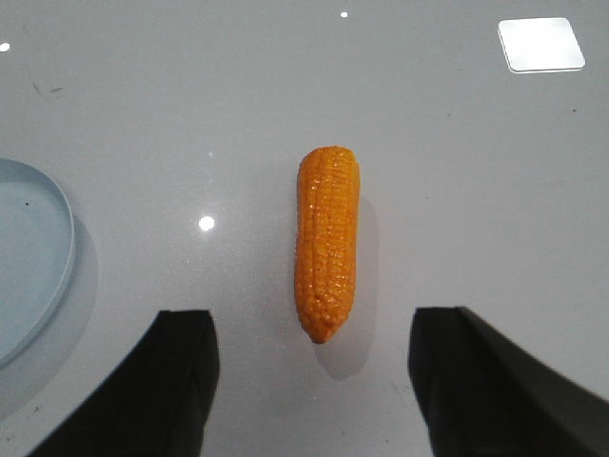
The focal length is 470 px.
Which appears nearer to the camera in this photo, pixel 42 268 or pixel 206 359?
pixel 206 359

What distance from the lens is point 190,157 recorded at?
383 mm

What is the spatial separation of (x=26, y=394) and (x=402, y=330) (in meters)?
0.241

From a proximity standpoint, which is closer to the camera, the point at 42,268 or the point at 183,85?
the point at 42,268

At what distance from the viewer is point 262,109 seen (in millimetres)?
403

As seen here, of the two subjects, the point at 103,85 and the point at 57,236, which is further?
the point at 103,85

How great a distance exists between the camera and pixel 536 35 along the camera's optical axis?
425 millimetres

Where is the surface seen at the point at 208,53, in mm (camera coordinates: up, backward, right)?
(154, -442, -87)

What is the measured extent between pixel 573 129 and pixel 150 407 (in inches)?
15.39

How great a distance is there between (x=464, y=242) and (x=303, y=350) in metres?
0.135

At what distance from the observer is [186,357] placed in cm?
9.0

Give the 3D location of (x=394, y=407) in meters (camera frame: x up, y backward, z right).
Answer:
(-0.113, -0.279, 0.055)

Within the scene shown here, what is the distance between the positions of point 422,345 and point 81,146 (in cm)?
37.3

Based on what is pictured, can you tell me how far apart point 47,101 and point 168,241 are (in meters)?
0.195

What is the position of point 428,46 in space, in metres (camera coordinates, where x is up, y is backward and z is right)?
(0.155, -0.428, 0.116)

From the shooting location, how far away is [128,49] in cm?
45.3

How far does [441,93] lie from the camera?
39.9cm

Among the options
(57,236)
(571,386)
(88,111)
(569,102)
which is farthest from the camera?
(88,111)

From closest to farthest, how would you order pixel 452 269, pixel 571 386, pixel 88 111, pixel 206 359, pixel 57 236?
pixel 571 386 < pixel 206 359 < pixel 452 269 < pixel 57 236 < pixel 88 111

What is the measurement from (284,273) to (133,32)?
0.989 ft

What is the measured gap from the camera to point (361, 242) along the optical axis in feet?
1.096

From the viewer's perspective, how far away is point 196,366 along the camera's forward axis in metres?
0.092

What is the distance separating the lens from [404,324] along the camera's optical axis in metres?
0.303
